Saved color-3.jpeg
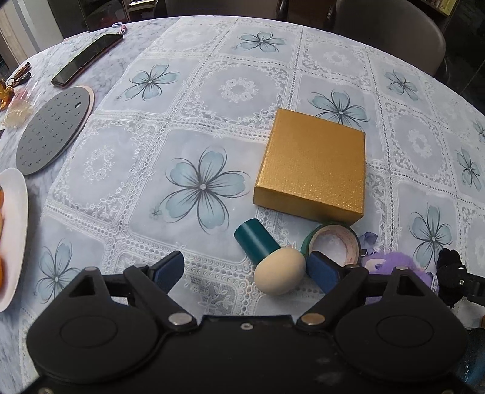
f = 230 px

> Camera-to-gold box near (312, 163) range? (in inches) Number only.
6.6
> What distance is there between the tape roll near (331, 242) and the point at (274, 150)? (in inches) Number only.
3.6
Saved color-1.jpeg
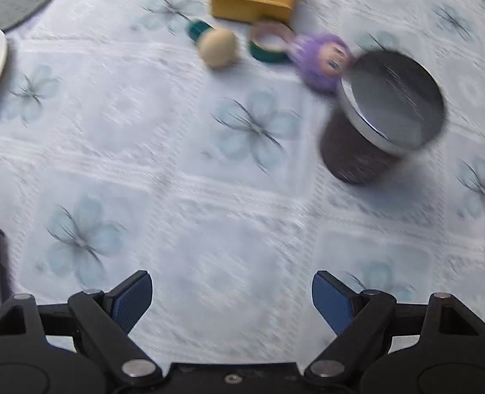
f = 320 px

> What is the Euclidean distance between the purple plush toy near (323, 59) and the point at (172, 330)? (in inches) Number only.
10.2
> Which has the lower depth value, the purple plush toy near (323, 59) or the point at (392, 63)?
point at (392, 63)
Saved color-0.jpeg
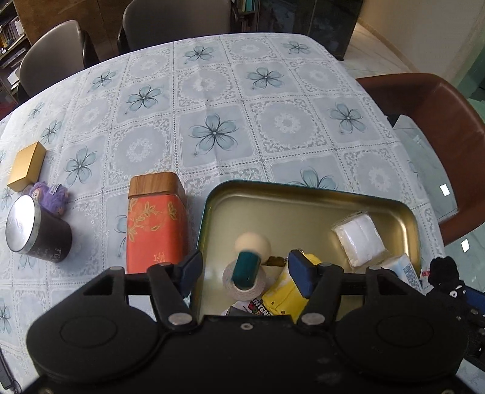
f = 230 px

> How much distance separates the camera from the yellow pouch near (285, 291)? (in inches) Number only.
8.0
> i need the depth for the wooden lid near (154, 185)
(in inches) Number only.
9.3
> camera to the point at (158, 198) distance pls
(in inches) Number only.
9.1
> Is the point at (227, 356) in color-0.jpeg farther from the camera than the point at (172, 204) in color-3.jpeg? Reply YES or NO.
NO
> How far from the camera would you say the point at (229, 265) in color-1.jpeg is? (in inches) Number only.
9.7
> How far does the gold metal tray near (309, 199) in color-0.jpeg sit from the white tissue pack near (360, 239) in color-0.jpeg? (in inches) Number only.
3.4
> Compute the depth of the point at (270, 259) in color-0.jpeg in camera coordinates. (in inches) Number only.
10.5
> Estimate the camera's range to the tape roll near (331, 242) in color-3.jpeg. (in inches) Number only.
7.1
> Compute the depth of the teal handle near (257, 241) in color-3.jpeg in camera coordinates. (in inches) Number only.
6.2
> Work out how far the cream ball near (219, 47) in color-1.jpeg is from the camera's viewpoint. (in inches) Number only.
10.5
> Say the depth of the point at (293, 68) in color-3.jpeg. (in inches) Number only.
10.4
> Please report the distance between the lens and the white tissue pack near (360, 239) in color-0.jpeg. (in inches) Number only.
10.2
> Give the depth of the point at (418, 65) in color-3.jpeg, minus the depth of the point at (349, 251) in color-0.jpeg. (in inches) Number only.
13.3
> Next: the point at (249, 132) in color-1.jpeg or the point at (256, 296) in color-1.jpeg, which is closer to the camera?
point at (256, 296) in color-1.jpeg
